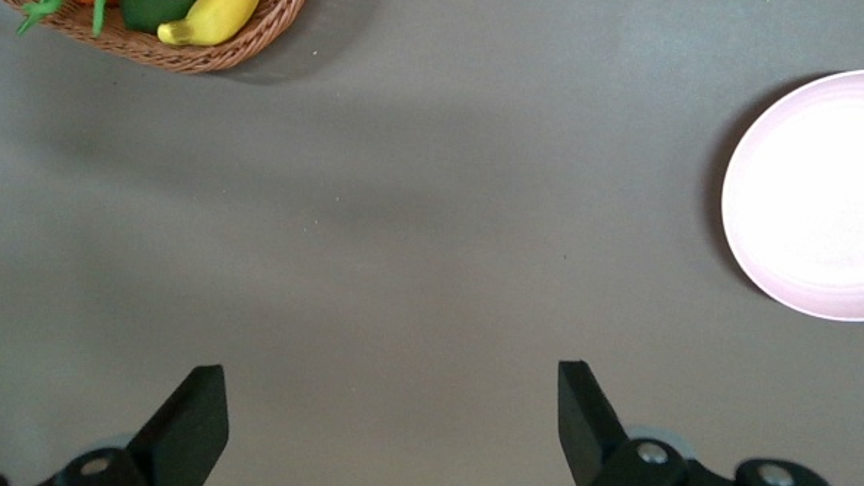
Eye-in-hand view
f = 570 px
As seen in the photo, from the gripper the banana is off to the left.
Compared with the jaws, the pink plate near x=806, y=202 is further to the right in the image.
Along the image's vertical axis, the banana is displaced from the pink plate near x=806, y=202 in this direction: up.
